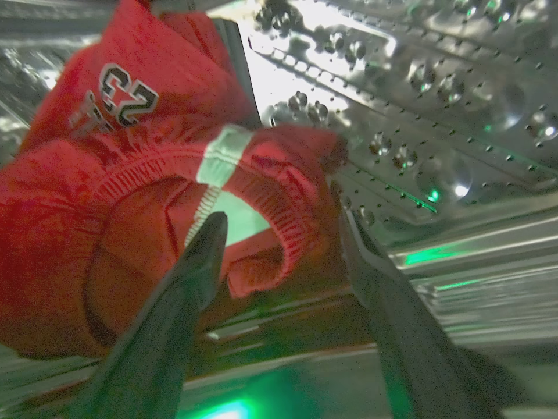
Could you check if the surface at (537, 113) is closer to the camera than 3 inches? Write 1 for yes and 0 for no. 0
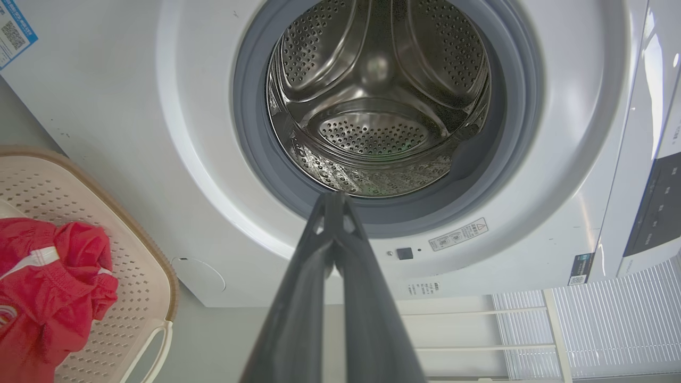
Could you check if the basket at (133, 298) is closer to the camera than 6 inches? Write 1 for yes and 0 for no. 0
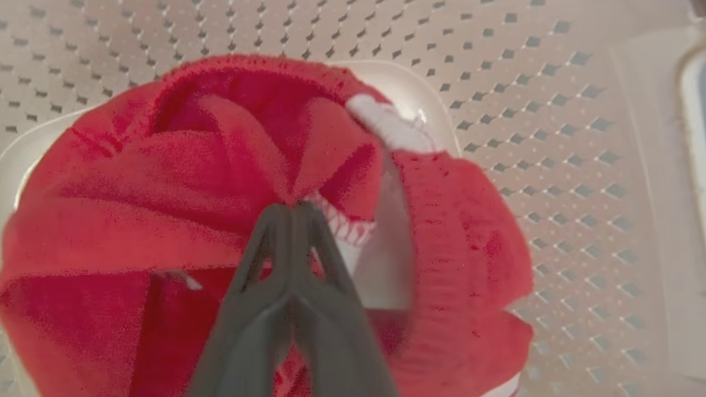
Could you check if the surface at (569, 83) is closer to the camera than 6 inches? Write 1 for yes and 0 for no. 0
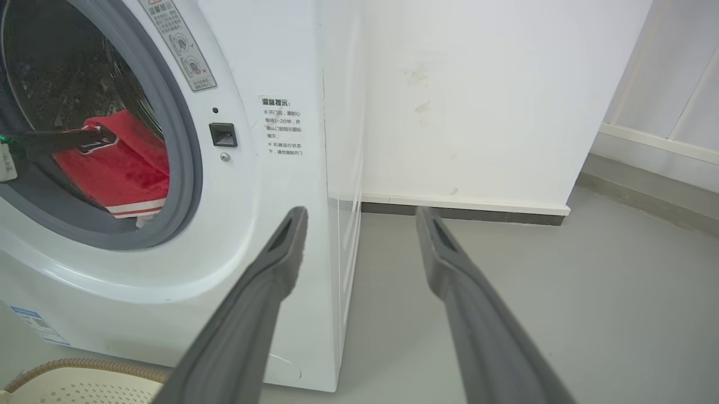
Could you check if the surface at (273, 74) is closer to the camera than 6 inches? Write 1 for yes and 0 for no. 0
